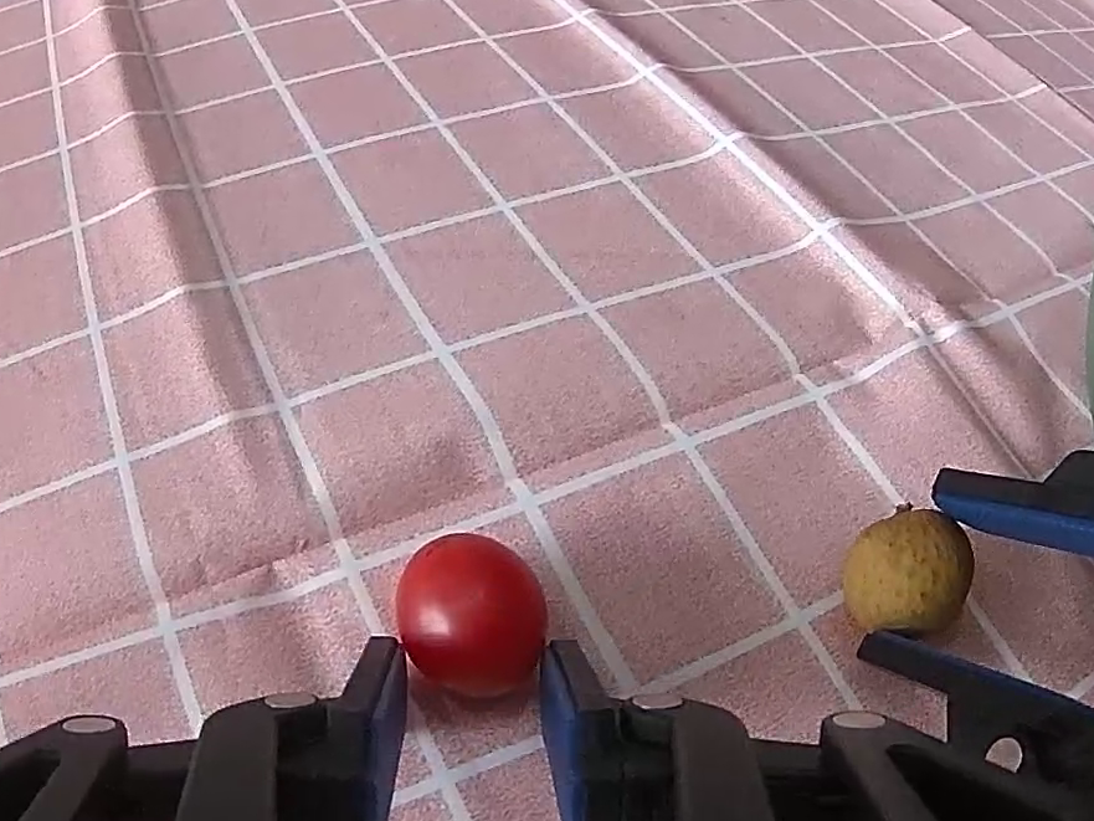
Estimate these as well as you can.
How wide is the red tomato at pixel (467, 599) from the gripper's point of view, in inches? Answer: 1.0
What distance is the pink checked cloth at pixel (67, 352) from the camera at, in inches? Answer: 8.5
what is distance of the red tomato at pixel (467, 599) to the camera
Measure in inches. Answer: 6.1
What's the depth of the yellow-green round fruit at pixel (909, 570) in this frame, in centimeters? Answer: 15.9
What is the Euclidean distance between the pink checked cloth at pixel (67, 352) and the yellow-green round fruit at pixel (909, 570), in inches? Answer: 7.8
